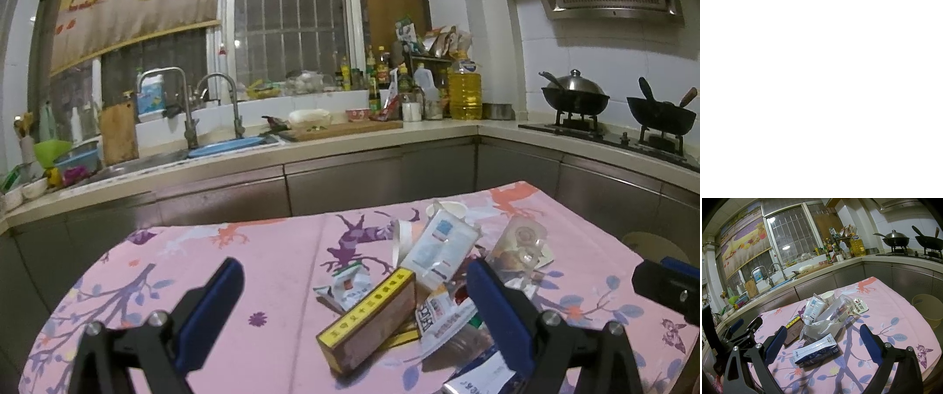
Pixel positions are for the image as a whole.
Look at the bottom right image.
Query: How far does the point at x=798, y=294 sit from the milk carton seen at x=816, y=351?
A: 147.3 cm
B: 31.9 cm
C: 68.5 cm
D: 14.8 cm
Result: C
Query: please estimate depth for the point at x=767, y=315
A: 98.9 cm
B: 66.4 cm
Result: B
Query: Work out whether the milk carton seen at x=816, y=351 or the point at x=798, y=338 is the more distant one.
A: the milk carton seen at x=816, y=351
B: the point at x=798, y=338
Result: B
